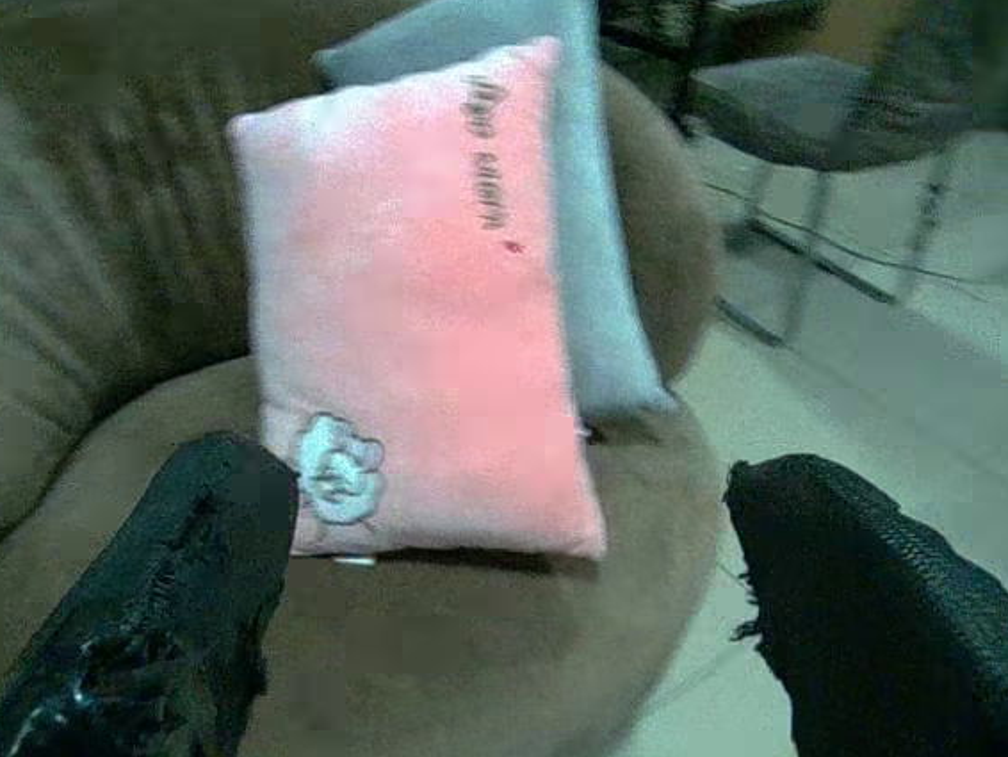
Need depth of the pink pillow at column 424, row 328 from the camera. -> Roughly 53.3 cm.
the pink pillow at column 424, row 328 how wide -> Roughly 24.7 cm.
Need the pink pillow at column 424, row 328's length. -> Roughly 36.7 cm.
